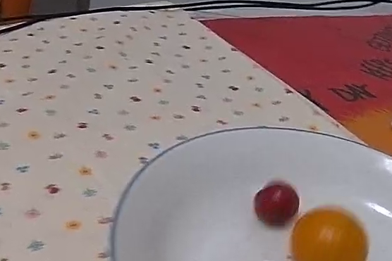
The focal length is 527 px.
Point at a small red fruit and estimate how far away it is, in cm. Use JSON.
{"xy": [276, 203], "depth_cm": 28.0}
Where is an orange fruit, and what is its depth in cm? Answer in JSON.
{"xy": [329, 244], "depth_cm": 24.7}
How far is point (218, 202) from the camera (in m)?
0.28
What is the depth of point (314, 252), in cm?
24.8
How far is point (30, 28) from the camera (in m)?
0.46
